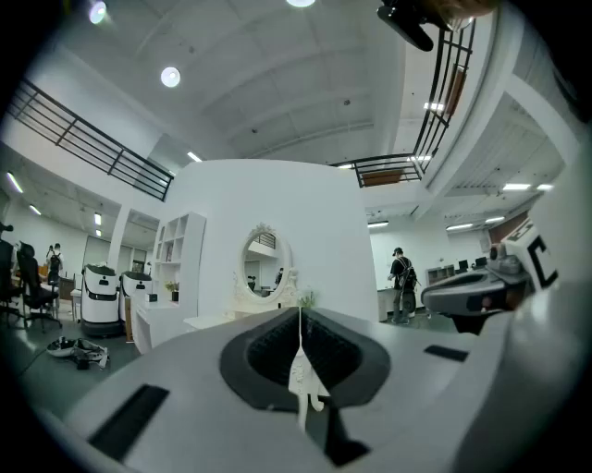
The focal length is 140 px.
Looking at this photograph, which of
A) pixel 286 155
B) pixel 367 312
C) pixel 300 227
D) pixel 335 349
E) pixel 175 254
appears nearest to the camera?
pixel 335 349

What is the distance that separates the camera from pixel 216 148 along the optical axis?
162.26 inches

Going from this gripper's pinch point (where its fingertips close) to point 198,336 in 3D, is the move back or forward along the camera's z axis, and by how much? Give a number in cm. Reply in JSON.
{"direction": "back", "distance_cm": 5.5}

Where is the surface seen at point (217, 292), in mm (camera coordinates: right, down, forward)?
(-858, 597, 1325)

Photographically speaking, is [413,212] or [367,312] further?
[413,212]

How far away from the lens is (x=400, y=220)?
3444 millimetres

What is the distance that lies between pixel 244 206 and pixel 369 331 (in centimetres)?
165.5

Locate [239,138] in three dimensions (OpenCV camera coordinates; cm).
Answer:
(-214.5, -366.1, 426.7)

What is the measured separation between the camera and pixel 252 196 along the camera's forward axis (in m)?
1.537

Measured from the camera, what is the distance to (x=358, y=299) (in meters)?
0.900

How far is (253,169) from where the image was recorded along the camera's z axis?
1.686 metres

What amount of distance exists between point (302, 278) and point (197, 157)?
204.51 inches

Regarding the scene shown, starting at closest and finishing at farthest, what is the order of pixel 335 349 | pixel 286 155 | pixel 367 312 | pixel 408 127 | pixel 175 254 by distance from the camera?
1. pixel 335 349
2. pixel 367 312
3. pixel 175 254
4. pixel 408 127
5. pixel 286 155

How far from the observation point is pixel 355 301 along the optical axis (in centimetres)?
90.2

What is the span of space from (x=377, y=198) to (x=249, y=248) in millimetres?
2837

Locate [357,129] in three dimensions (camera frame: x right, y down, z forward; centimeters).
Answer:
(212.8, -382.4, 398.7)

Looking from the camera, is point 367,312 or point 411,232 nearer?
point 367,312

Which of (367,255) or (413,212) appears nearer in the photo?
(367,255)

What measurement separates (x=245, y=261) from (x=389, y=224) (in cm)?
392.2

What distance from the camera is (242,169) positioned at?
177.7 centimetres

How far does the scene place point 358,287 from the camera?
3.039 ft

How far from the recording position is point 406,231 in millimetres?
3294

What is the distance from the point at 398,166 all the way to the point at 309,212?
316.4 cm

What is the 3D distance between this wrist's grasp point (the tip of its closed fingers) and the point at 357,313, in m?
0.999

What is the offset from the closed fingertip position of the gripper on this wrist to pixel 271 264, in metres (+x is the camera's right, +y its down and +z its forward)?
(-0.239, 0.192, 1.105)

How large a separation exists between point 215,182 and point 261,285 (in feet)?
5.913

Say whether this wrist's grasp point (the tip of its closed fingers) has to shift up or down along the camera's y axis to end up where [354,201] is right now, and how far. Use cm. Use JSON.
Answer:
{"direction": "up", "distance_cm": 35.6}
